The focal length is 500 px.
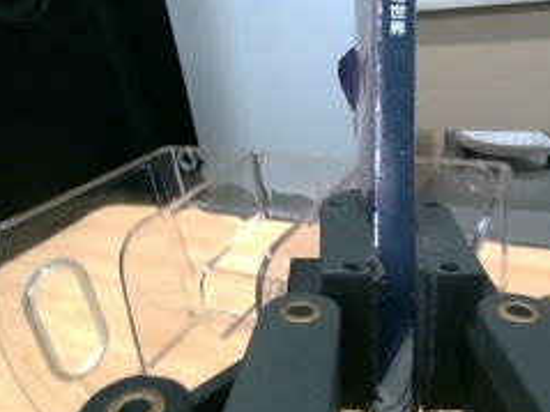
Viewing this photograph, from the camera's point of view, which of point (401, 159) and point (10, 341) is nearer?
point (401, 159)

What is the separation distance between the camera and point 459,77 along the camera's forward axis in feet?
4.575

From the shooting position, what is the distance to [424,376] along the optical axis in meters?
0.081

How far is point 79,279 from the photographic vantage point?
0.323 m

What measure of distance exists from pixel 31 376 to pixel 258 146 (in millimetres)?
1609

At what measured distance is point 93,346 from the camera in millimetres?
342

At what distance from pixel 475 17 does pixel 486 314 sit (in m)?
1.424

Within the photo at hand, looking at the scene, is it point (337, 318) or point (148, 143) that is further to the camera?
point (148, 143)

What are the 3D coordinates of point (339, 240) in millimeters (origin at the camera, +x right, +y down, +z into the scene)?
(12, 6, 92)

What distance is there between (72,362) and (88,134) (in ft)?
4.616

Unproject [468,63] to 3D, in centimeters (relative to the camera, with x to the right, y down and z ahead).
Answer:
(55.1, -40.7, 136.2)

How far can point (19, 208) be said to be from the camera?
1513 millimetres

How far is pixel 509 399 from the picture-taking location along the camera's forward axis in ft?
0.199

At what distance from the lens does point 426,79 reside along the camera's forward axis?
1446 millimetres

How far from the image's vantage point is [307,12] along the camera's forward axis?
60.32 inches

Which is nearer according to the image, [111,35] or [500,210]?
[500,210]

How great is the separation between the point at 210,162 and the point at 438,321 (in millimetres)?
280

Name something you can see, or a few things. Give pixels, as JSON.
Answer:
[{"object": "clear holder", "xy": [194, 258]}]
